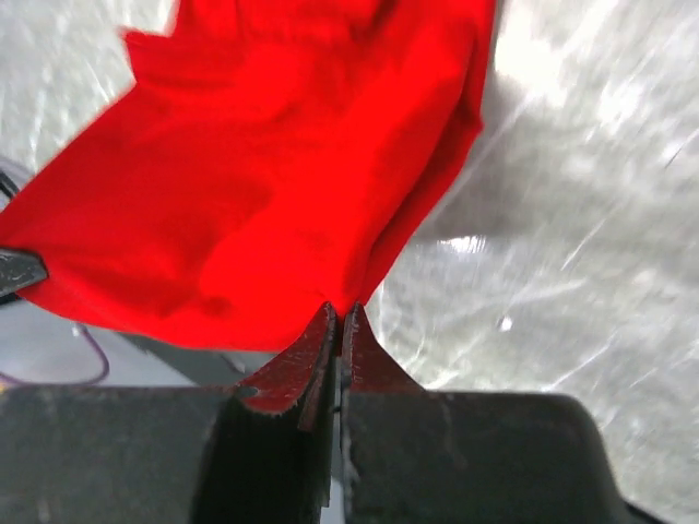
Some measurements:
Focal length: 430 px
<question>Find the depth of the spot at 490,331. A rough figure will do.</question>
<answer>The camera sees the spot at 490,331 at a depth of 28 cm.</answer>
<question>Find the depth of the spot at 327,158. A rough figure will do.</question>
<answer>The camera sees the spot at 327,158 at a depth of 25 cm.</answer>
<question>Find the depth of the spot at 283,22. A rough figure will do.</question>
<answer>The camera sees the spot at 283,22 at a depth of 27 cm.</answer>
